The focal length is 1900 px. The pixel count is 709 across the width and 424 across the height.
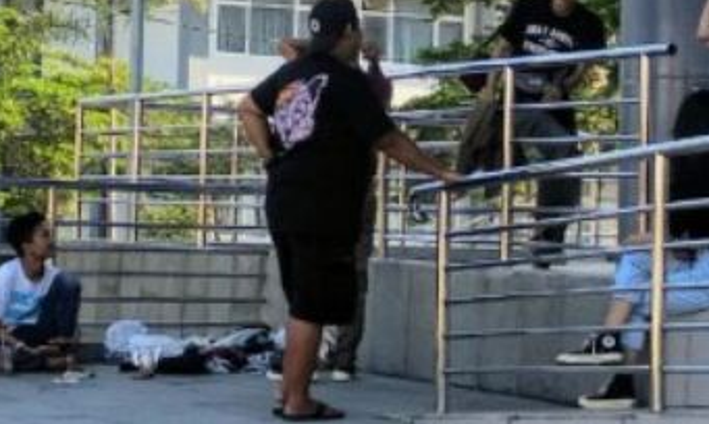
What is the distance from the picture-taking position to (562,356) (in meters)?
7.95

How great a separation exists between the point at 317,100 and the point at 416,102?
65.9 ft

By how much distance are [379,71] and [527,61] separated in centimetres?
76

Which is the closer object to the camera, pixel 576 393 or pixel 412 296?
pixel 576 393

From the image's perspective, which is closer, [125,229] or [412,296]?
[412,296]

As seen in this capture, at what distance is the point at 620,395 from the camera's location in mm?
7708

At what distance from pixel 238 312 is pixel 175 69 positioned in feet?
69.0

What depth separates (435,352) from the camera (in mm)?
9281

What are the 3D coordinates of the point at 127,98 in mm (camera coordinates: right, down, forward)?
(-1616, -807, 13448)

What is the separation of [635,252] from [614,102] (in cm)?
212

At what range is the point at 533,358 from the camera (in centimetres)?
901

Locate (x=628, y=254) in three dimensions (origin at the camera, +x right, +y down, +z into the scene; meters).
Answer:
(1.08, 0.17, 7.61)

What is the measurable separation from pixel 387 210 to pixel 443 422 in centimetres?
304

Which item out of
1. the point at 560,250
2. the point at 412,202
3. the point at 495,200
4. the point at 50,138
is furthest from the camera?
the point at 50,138

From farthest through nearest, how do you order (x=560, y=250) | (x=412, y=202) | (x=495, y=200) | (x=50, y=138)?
(x=50, y=138) > (x=495, y=200) > (x=412, y=202) > (x=560, y=250)

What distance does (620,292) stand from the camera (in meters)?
7.52

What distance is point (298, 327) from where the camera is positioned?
8.00 meters

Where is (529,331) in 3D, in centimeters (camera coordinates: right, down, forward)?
(71, 49, 784)

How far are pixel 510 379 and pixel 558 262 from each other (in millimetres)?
627

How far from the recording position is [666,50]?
9502 millimetres

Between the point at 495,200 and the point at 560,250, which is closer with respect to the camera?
the point at 560,250

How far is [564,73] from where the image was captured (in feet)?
33.6

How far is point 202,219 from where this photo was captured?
13485 millimetres
